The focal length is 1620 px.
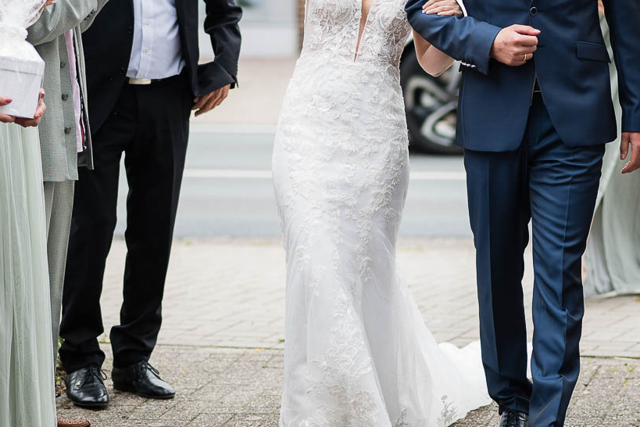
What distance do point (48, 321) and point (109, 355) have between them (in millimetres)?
1966

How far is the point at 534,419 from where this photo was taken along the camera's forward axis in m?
5.21

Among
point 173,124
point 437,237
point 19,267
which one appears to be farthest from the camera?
point 437,237

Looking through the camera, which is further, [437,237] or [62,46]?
[437,237]

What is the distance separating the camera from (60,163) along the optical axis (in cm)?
589

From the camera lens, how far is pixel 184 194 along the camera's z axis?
13014 mm

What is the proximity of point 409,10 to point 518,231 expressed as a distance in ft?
2.73

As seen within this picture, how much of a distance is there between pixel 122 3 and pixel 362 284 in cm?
153

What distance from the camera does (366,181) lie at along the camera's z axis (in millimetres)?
5626

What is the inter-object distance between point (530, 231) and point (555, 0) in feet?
4.41

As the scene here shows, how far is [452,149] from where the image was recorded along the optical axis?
14.6 metres

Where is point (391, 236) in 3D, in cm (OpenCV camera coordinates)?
(25, 8, 574)

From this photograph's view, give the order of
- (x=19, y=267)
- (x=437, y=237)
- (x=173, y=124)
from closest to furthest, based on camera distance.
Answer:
(x=19, y=267) → (x=173, y=124) → (x=437, y=237)

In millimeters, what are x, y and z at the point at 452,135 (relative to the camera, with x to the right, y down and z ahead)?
(1172, -691, 14336)

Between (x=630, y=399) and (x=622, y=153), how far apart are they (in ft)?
4.42

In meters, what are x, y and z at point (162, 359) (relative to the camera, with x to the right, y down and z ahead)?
(-0.68, 0.64, 7.19)

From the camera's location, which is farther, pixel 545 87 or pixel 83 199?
pixel 83 199

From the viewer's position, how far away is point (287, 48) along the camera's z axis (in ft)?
81.8

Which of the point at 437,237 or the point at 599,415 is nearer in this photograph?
the point at 599,415

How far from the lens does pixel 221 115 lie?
61.9 ft

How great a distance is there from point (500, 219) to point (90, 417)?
1.79 meters

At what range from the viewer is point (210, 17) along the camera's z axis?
22.2 feet

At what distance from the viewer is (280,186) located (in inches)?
224
